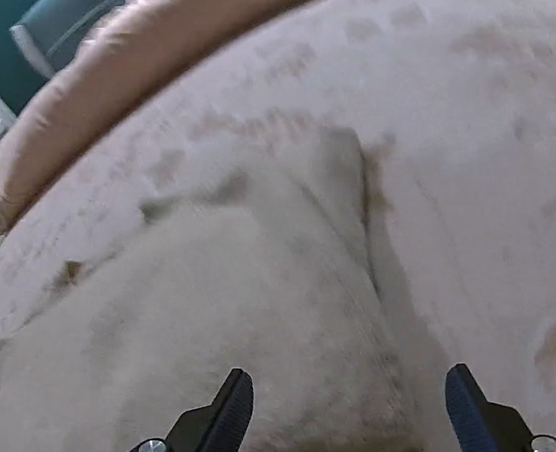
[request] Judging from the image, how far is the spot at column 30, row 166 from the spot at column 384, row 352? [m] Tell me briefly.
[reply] Best guess: 0.981 meters.
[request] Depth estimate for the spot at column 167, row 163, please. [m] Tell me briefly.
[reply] About 0.456 meters from the camera.
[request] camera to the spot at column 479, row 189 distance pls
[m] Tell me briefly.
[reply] Roughly 0.193 meters.
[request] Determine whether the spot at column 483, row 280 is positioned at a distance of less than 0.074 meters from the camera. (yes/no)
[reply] no
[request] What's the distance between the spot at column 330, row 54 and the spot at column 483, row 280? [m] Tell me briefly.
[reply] Straight line: 0.356 meters.
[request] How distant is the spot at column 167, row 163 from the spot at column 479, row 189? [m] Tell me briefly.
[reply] That's roughly 0.367 meters.
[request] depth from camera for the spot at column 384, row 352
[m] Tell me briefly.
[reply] 0.144 meters.
